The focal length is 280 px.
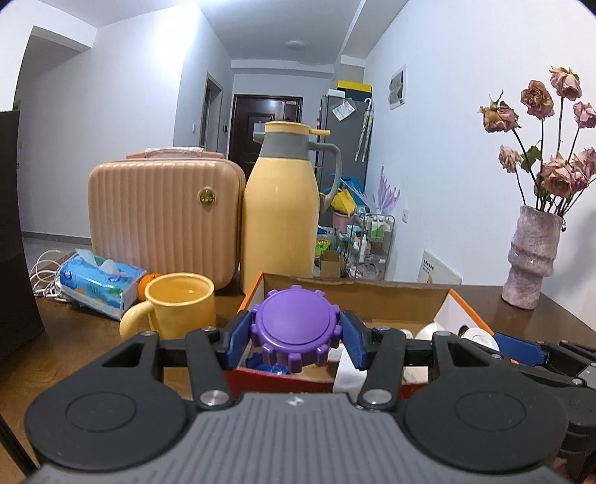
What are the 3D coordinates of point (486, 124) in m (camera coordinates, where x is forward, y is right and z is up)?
(0.353, 0.316, 0.208)

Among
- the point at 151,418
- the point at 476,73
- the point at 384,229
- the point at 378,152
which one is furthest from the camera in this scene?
the point at 378,152

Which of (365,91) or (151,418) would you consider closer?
(151,418)

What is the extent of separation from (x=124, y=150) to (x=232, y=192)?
104.24 inches

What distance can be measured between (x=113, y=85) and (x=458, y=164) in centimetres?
317.0

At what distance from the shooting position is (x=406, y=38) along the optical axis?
1.659m

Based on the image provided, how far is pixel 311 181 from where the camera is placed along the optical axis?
470mm

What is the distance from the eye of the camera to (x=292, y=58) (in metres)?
3.629

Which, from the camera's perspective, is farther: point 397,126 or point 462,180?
point 397,126

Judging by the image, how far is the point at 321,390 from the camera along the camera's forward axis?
0.220 m

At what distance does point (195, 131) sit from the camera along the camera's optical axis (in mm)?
2882

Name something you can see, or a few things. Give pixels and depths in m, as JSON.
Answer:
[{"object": "purple cap", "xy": [295, 325], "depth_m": 0.133}]

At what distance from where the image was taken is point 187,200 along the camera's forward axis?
0.428m

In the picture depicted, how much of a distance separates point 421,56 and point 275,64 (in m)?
3.074

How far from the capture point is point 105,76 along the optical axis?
6.690ft

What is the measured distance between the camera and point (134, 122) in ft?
7.318

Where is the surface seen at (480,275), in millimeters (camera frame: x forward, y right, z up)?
(988, 771, -112)

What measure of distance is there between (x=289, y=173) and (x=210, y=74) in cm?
344.2
